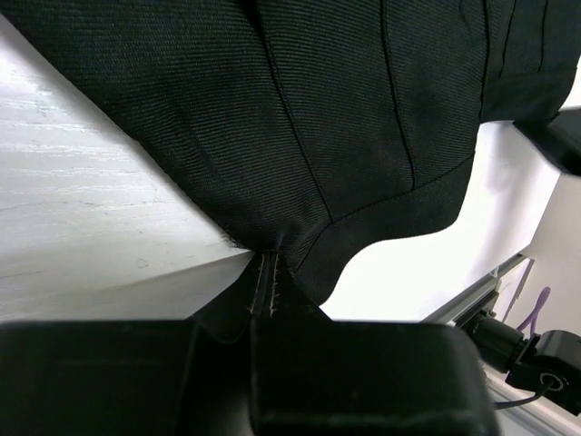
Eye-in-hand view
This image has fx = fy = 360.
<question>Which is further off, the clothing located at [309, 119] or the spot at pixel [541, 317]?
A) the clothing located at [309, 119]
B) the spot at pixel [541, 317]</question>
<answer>B) the spot at pixel [541, 317]</answer>
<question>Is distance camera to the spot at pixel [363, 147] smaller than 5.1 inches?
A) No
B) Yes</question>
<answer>A) No</answer>
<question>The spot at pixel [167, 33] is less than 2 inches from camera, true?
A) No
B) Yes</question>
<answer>A) No</answer>
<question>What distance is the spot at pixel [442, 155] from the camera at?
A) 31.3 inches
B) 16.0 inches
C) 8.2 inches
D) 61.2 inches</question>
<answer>C) 8.2 inches</answer>
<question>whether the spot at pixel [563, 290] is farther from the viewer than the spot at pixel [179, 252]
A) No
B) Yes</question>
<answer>B) Yes</answer>
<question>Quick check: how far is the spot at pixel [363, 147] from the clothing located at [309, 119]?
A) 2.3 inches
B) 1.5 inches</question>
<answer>B) 1.5 inches</answer>
